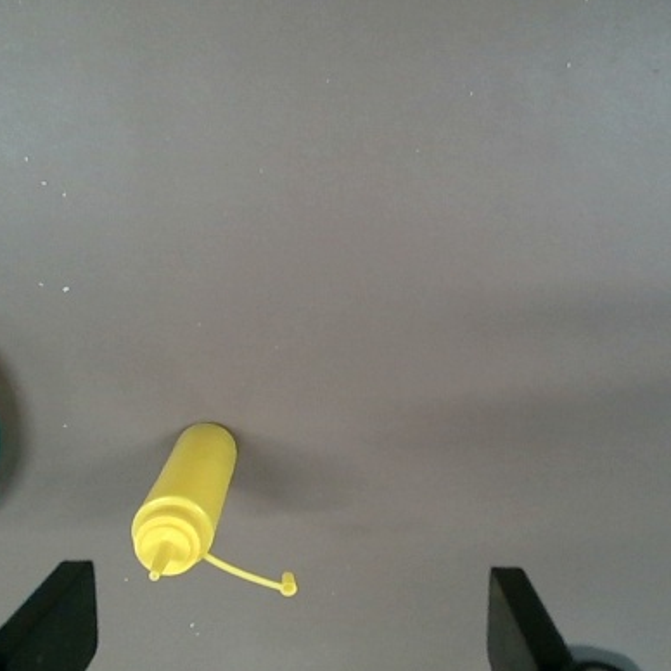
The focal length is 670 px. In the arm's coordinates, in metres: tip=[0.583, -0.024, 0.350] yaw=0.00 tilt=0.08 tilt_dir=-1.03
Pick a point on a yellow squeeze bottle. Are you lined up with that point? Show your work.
Yellow squeeze bottle: at (175, 521)
Spot straight below the gripper: (304, 327)
Offset right in the image ~ -0.075 m
Offset up in the image ~ -0.085 m
Image right, in the arm's axes = (cos(yaw), sin(yaw)) = (cos(0.00), sin(0.00)) = (1.000, 0.000)
Image up, in the arm's axes = (-sin(yaw), cos(yaw)) = (0.000, 1.000)
Move = offset right * image right + offset up * image up = -0.075 * (1.000, 0.000) + (-0.085) * (0.000, 1.000) = (-0.075, -0.085) m
Goal = tip + move = (0.583, -0.024) + (-0.075, -0.085) = (0.508, -0.109) m
Length of the move = sqrt((-0.075)**2 + (-0.085)**2) = 0.113 m
Lined up (within 0.02 m)? 0.113 >= 0.02, so no
